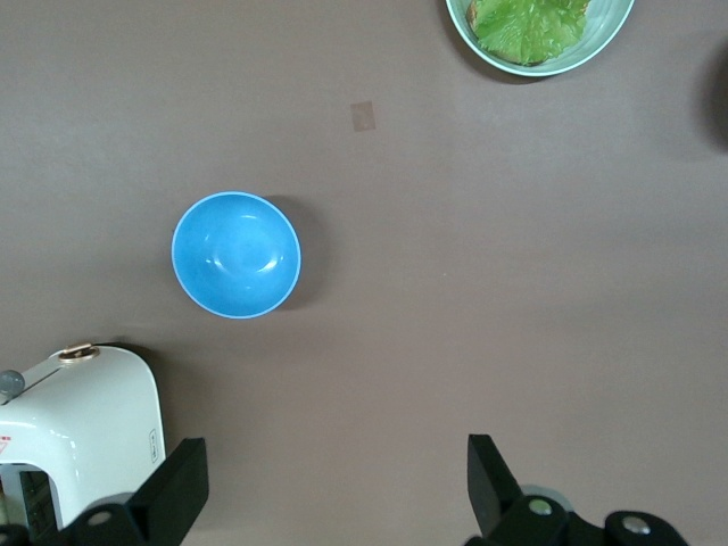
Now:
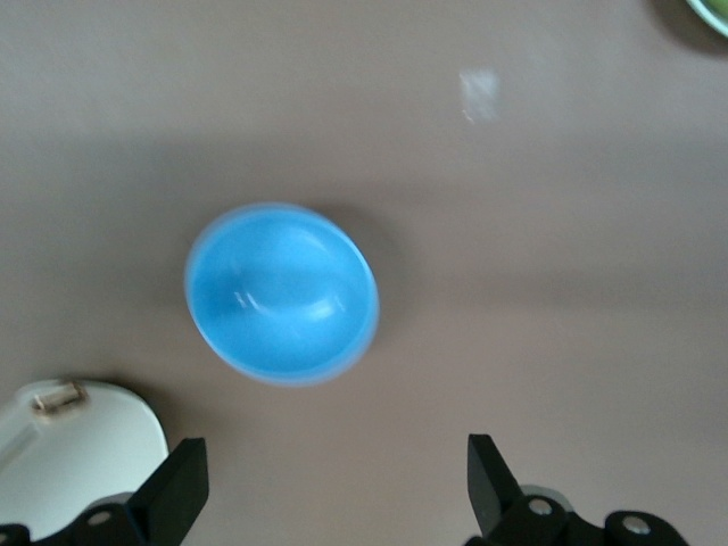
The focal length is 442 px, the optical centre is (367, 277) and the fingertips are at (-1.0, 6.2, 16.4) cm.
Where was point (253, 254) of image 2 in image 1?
[217, 229]
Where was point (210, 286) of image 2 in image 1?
[189, 255]
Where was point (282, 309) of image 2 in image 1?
[241, 270]
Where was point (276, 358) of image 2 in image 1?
[239, 307]
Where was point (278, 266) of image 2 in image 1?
[236, 240]
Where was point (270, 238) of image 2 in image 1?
[228, 217]
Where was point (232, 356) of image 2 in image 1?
[208, 306]
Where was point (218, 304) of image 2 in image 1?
[195, 268]
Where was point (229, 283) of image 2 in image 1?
[202, 253]
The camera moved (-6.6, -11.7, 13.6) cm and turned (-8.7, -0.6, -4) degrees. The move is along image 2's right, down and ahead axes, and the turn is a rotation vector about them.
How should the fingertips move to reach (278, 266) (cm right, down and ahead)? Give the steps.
In image 1: (236, 240)
Lens distortion: small
Corrected for the turn = (236, 240) rotated by (8.7, 0.6, 4) degrees = (243, 162)
Parallax in y = 162 − 266 = -104 px
Pixels from centre = 162 − 277 = -115 px
Depth = (focal length × move down − pixels from centre × move ahead) ÷ parallax = (442 × (-11.7) − (-115) × 13.6) ÷ (-104) = (-5171.4 − (-1564)) ÷ (-104) = -3607.4 ÷ (-104) = 34.7 cm
Right of the camera = (x − centre x) × depth ÷ focal length = (278 − 367) × 34.7 ÷ 442 = -7.0 cm
Down from the camera = (y − centre y) × depth ÷ focal length = (266 − 277) × 34.7 ÷ 442 = -0.9 cm
From the fingertips = (right, down, depth) − fingertips = (-7.0, -0.9, 34.7) − (-1.0, 6.2, 16.4) = (-6.0, -7.1, 18.3) cm
Between the fingers? no
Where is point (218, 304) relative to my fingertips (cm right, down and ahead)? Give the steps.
In image 1: (195, 268)
Lens distortion: small
Corrected for the turn = (195, 268) rotated by (8.7, 0.6, 4) degrees = (201, 188)
Parallax in y = 188 − 304 = -116 px
Pixels from centre = 188 − 277 = -89 px
Depth = (focal length × move down − pixels from centre × move ahead) ÷ parallax = (442 × (-11.7) − (-89) × 13.6) ÷ (-116) = (-5171.4 − (-1210.4)) ÷ (-116) = -3961 ÷ (-116) = 34.1 cm
Right of the camera = (x − centre x) × depth ÷ focal length = (218 − 367) × 34.1 ÷ 442 = -11.5 cm
Down from the camera = (y − centre y) × depth ÷ focal length = (304 − 277) × 34.1 ÷ 442 = 2.1 cm
From the fingertips = (right, down, depth) − fingertips = (-11.5, 2.1, 34.1) − (-1.0, 6.2, 16.4) = (-10.5, -4.1, 17.7) cm
Between the fingers? no
